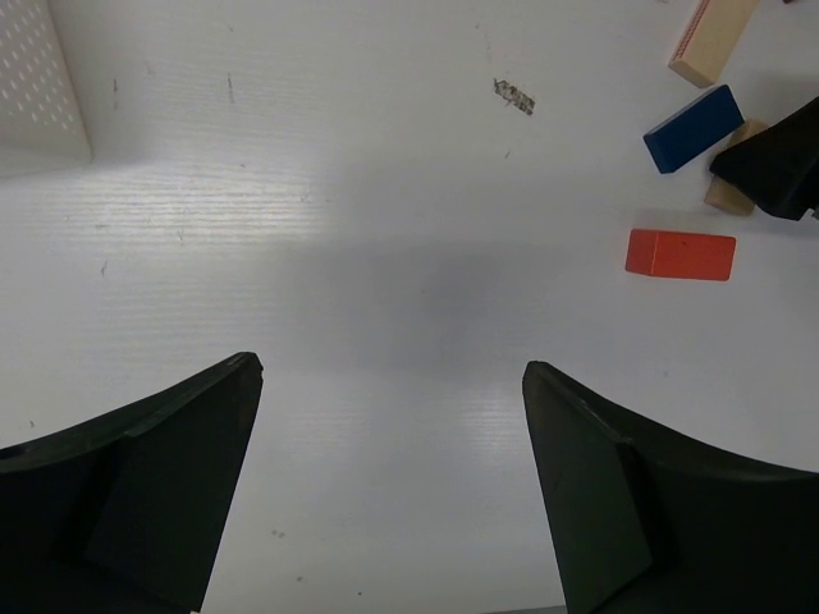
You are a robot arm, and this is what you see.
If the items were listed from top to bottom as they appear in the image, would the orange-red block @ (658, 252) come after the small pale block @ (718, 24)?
Yes
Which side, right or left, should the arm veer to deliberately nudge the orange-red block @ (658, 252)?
Right
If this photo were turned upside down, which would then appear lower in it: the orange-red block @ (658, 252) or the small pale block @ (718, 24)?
The small pale block
